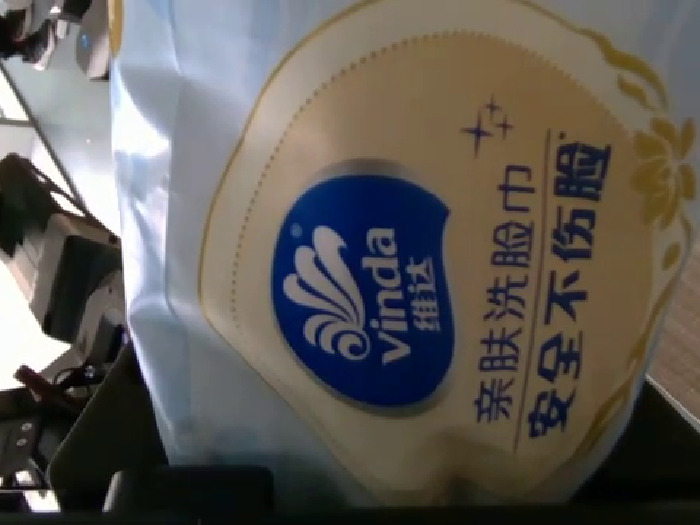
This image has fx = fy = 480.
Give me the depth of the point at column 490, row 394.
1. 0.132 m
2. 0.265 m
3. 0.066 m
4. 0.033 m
3.
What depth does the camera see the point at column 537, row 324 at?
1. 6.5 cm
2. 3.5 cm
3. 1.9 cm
1.
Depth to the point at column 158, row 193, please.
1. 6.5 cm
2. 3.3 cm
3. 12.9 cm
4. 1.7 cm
1.
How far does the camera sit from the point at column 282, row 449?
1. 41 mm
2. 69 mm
2.
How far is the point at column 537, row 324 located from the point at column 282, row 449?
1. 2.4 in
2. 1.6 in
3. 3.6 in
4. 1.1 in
2.
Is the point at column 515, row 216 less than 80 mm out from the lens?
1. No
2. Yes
2.
